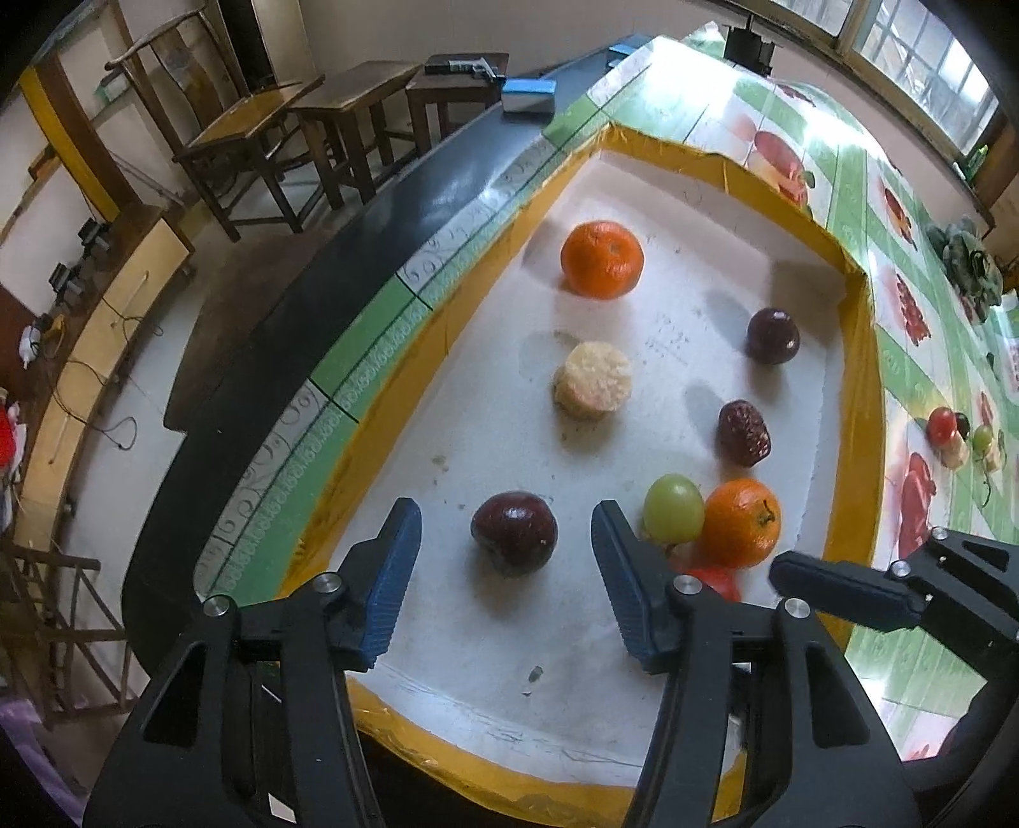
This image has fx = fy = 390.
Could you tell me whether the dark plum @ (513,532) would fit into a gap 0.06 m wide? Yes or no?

yes

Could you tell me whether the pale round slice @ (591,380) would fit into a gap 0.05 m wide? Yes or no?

yes

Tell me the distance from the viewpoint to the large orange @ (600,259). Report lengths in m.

0.148 m.

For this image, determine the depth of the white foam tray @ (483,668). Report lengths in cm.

Estimated at 12.7 cm.

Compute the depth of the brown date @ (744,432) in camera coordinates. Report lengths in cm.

About 14.4 cm from the camera.

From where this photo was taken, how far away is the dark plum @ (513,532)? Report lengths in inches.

The camera is 4.8 in from the dark plum @ (513,532).

